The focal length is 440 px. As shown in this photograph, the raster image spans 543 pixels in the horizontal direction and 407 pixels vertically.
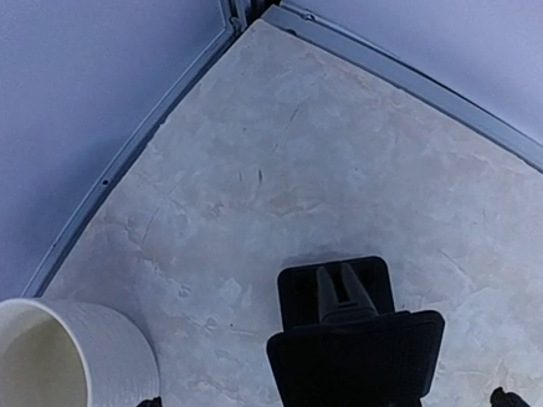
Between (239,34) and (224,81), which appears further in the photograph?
(239,34)

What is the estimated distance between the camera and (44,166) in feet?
0.967

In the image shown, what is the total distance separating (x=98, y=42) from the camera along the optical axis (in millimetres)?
280

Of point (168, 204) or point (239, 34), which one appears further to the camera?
point (239, 34)

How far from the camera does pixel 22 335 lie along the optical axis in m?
0.239

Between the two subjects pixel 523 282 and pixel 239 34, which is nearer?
pixel 523 282

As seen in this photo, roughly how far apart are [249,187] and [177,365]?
12.9cm

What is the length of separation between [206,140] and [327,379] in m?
0.205

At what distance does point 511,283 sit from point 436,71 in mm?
178

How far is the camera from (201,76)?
1.218 ft

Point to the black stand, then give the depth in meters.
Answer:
(353,344), 0.154 meters

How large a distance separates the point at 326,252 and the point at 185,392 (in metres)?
0.130

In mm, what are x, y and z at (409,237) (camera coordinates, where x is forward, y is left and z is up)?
(281, -91, -23)

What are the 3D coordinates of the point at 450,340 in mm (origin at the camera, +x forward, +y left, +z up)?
(256, -113, -89)

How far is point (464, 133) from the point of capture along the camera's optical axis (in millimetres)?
301

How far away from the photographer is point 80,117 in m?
0.303

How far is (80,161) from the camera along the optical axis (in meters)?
0.327

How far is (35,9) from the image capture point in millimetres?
219
